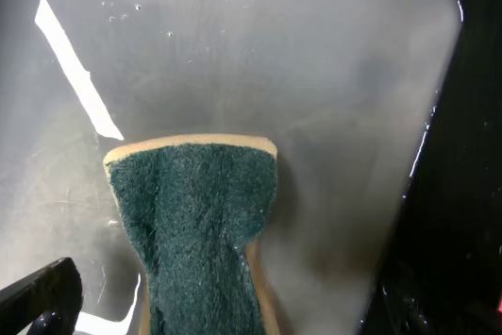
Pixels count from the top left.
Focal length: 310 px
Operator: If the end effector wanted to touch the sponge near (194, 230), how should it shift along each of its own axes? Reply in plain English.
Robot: Move 1.0 cm to the left, 1.7 cm up and 0.0 cm forward.
